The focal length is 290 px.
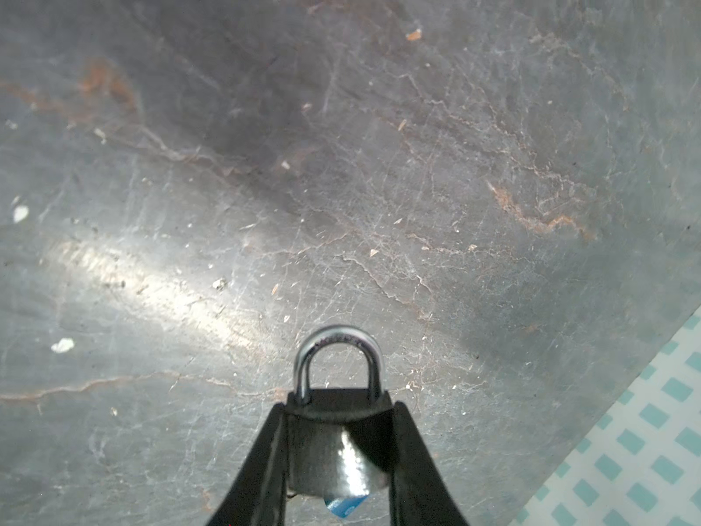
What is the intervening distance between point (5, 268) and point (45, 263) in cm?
1.3

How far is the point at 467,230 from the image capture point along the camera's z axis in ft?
0.732

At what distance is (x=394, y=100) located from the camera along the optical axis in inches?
6.22

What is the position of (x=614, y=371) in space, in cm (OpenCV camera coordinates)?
(42.5, 16.5, 50.6)

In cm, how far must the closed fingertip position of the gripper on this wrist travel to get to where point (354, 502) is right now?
27.1

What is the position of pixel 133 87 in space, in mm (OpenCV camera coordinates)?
(-85, -64, 108)

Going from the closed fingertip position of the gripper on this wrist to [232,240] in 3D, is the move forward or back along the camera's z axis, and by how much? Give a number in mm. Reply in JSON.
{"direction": "forward", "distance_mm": 53}

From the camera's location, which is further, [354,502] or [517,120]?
[354,502]

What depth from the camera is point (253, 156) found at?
0.137m

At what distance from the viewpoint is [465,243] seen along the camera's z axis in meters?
0.228

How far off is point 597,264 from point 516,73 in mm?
246

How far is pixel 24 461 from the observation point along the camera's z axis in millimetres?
145

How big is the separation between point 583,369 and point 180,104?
552 millimetres

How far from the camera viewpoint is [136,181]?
12.0cm

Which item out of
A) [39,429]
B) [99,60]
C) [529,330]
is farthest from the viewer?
[529,330]

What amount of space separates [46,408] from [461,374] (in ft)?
1.009

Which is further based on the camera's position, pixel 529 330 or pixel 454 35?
pixel 529 330

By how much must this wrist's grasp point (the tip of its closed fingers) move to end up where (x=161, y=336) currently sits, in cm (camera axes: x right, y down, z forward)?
(-9.5, -1.2, 5.6)

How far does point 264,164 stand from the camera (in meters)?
0.141

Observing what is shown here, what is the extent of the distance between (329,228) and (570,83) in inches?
7.76

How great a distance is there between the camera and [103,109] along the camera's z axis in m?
0.107

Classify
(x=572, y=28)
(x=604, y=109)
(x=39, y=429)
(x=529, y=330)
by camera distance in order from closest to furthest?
(x=39, y=429), (x=572, y=28), (x=604, y=109), (x=529, y=330)

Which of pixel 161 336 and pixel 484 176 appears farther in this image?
pixel 484 176

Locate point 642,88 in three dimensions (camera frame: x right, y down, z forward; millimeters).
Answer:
(237, -133, 248)

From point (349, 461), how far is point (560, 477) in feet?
2.461

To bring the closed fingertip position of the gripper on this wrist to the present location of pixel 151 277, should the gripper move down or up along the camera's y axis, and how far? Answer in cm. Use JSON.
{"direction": "up", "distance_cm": 4.2}

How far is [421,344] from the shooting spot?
252 mm
